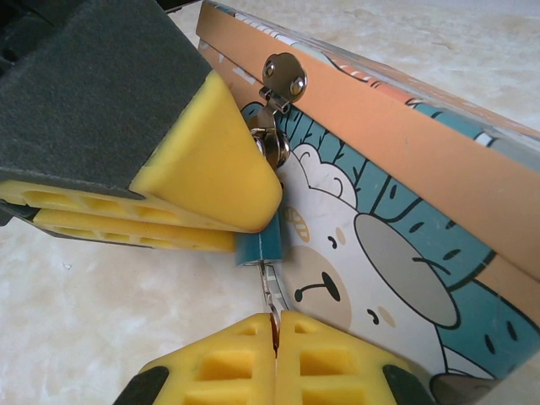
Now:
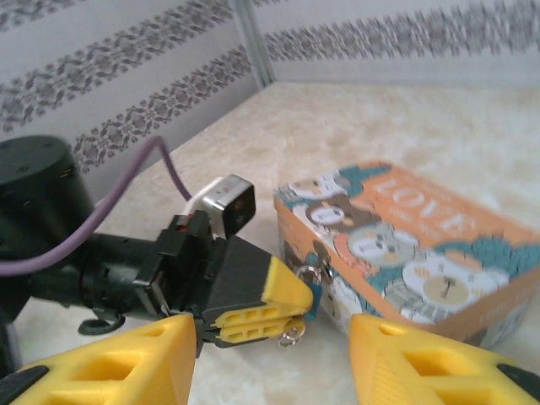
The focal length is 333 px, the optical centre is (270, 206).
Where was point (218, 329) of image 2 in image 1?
moved
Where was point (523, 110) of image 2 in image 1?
[511, 36]
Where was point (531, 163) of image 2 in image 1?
[523, 90]
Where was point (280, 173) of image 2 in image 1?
hidden
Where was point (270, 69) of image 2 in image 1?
out of view
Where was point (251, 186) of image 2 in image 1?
moved
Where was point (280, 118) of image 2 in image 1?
hidden
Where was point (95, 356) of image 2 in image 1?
on the gripper
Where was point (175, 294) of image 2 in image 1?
out of view
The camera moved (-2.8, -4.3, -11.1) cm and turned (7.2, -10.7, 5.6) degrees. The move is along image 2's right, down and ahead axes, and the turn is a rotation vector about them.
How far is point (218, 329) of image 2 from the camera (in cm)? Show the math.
Match in image 1: it moved, so can't triangulate
Estimated depth ≈ 22.1 cm
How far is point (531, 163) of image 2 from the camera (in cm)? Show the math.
Match in image 1: (523, 90)
Lens distortion: small
With the camera's turn undone = (523, 90) rotated by (-7.2, 10.7, -5.6) degrees = (610, 89)
Parallax in x = 610 - 531 = 79 px
Pixels from centre = 610 - 270 = 340 px
Depth = (focal length · move right - pixels from centre · move ahead) / parallax = (333 · (-2.8) - 340 · (-11.1)) / 79 = (-932.4 - (-3774)) / 79 = 2841.6 / 79 = 36.0 cm
